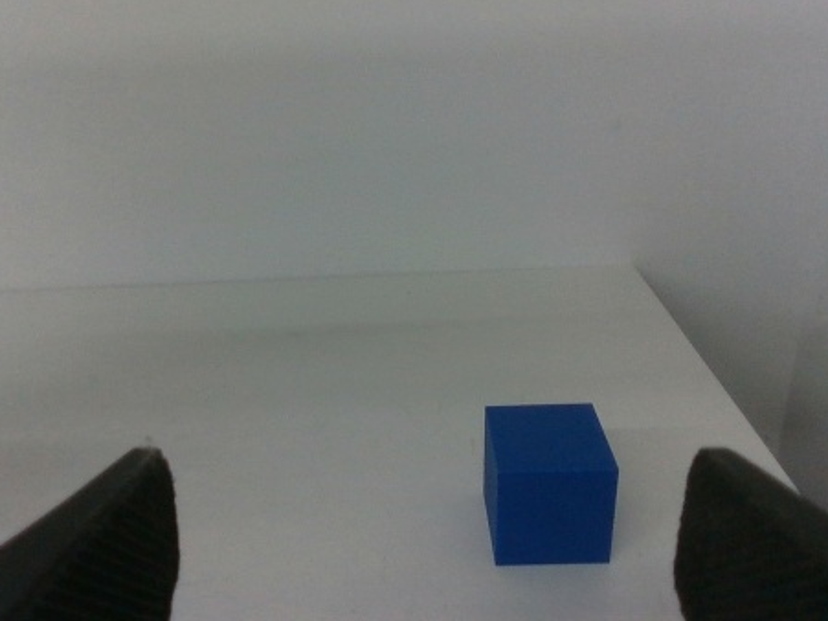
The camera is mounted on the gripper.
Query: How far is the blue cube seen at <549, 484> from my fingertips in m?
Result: 0.234 metres
